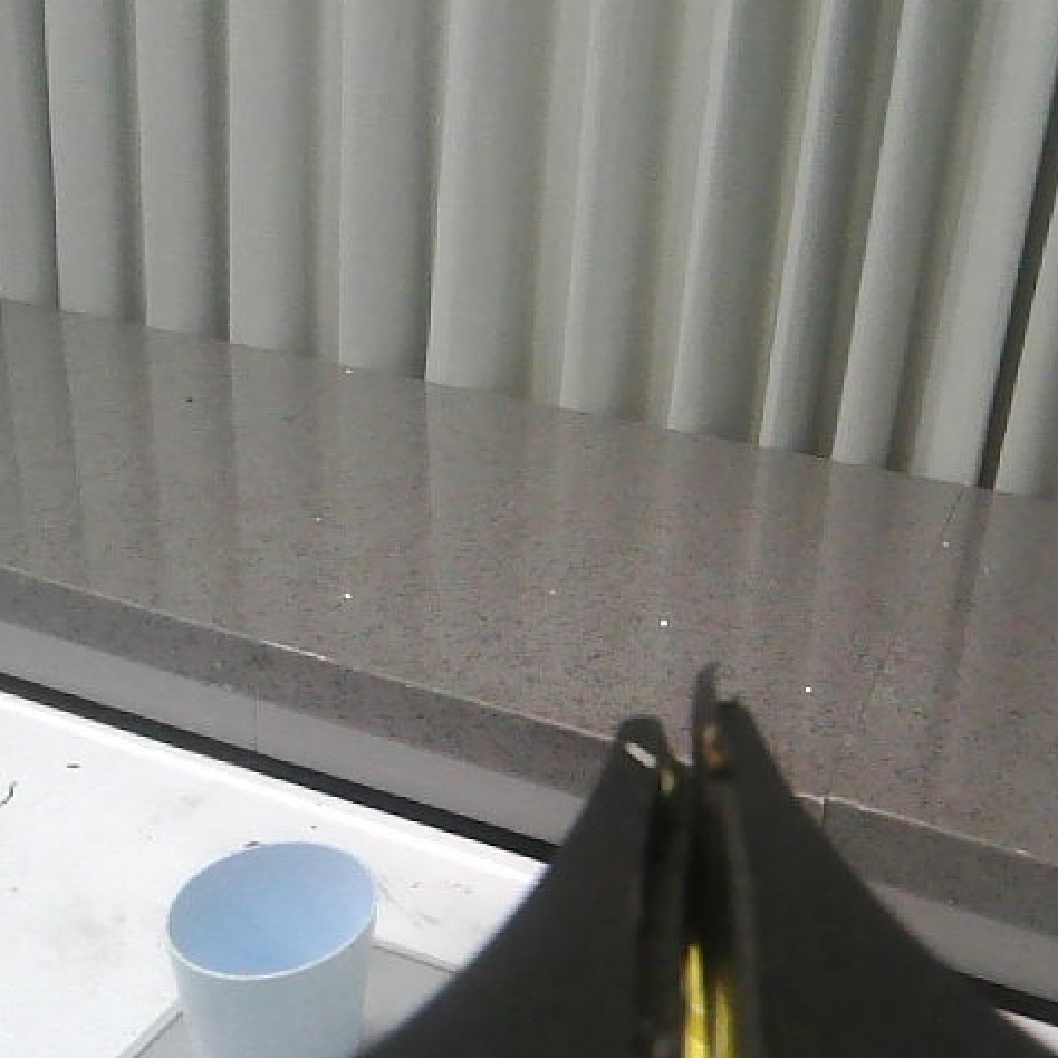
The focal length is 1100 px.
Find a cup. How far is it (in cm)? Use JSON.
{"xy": [268, 925], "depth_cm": 43.9}
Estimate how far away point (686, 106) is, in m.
1.168
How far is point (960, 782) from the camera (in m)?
0.594
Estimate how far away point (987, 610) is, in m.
0.823
